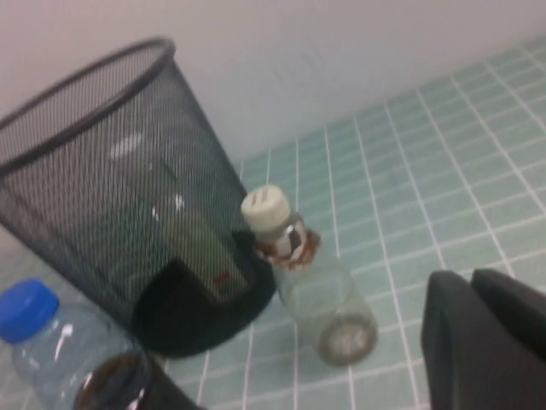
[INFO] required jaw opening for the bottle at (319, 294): 0.052 meters.
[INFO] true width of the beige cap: 0.033 meters.
